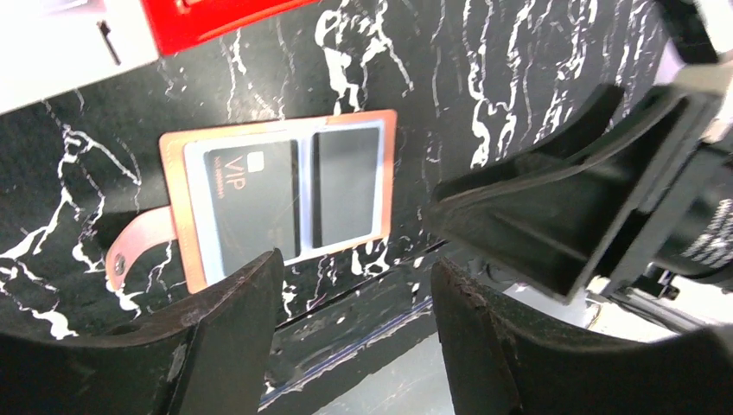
- Which direction and how far sideways to align the fingertips with the black card @ (x=251, y=170)? A rough figure will do. Tell me briefly.
- 0.06 metres left to line up with the black card @ (x=251, y=170).
- Would the hand remain short of the black card @ (x=251, y=170) following a 0.2 metres forward move along its axis? (yes/no)
- no
